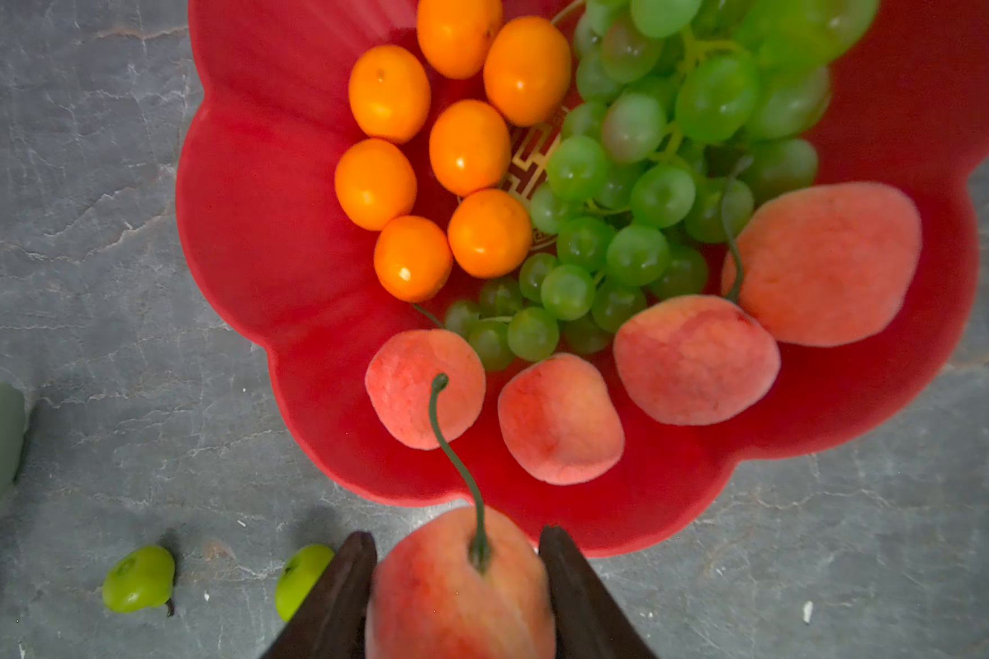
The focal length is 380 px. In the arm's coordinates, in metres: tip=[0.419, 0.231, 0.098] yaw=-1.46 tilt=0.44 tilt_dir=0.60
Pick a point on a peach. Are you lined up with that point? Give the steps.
Peach: pixel (454, 605)
Going straight down, the gripper lands at: (451, 548)
Gap right in the image ~ 0.006 m
Gap up in the image ~ 0.004 m
Image right, in the arm's axes = (cos(yaw), sin(yaw)) = (cos(-1.46), sin(-1.46)) = (0.111, -0.994)
Image up, in the arm's axes = (-sin(yaw), cos(yaw)) = (0.994, 0.111)
Move = gap right * image right + gap up * image up = 0.006 * (0.111, -0.994) + 0.004 * (0.994, 0.111) = (0.005, -0.006) m
Target = tip + move = (0.419, 0.231) + (0.005, -0.006) = (0.424, 0.225) m
Distance to move = sqrt(0.005**2 + (-0.006)**2) = 0.008 m
Lined up (within 0.02 m)? 0.008 < 0.02, so yes
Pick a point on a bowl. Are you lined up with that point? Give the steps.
Bowl: pixel (255, 244)
Going straight down, the gripper lands at: (451, 548)
Gap right in the image ~ -0.089 m
Gap up in the image ~ 0.079 m
Image right, in the arm's axes = (cos(yaw), sin(yaw)) = (cos(-1.46), sin(-1.46)) = (0.111, -0.994)
Image up, in the arm's axes = (-sin(yaw), cos(yaw)) = (0.994, 0.111)
Move = gap right * image right + gap up * image up = -0.089 * (0.111, -0.994) + 0.079 * (0.994, 0.111) = (0.069, 0.097) m
Target = tip + move = (0.419, 0.231) + (0.069, 0.097) = (0.488, 0.328) m
Distance to move = sqrt(0.069**2 + 0.097**2) = 0.119 m
Lined up (within 0.02 m)? 0.119 >= 0.02, so no
